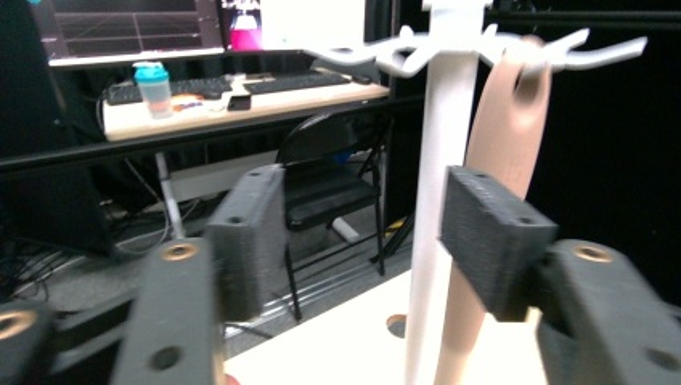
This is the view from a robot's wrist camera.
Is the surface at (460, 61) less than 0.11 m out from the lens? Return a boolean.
False
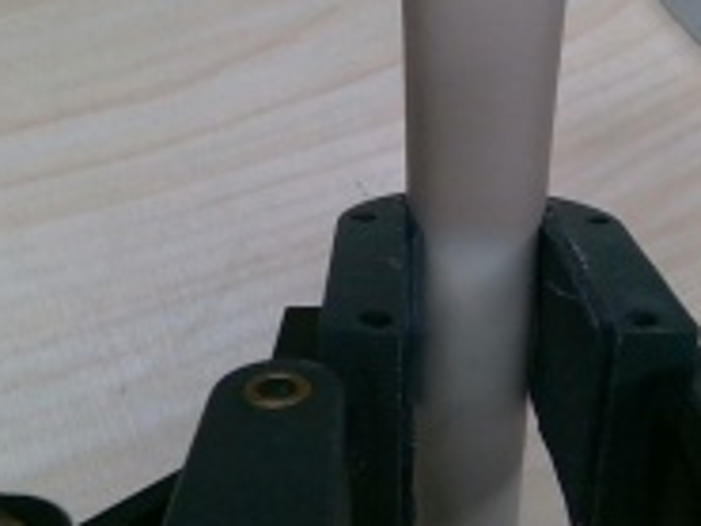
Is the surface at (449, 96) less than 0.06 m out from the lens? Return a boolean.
False
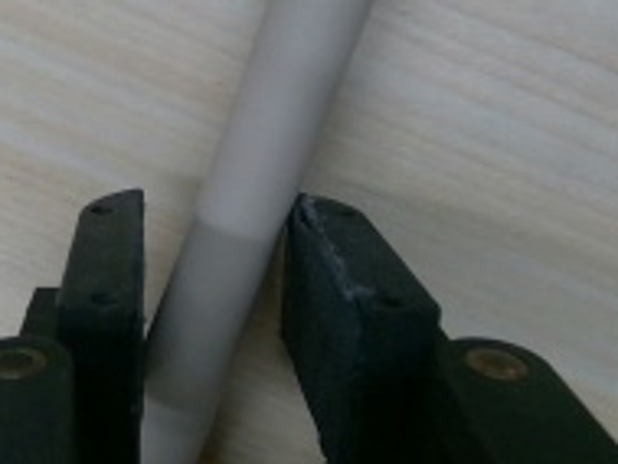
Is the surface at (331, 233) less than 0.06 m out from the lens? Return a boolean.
False
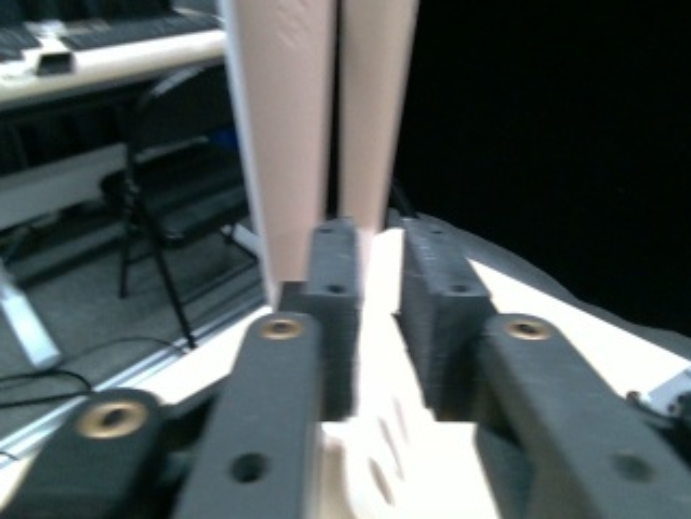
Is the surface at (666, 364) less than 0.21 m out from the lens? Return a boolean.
False
